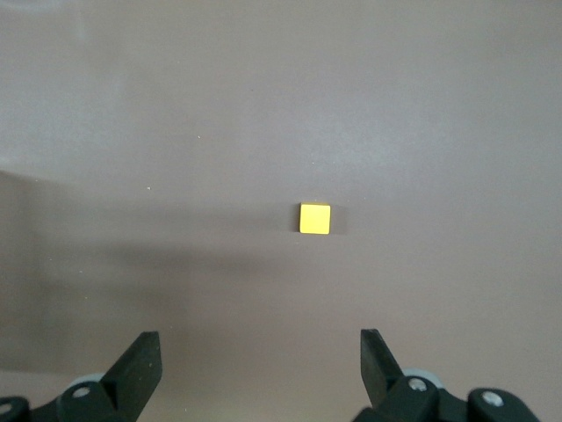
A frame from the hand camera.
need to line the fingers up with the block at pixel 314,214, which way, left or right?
Right.

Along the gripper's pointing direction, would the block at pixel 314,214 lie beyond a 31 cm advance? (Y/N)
Y.

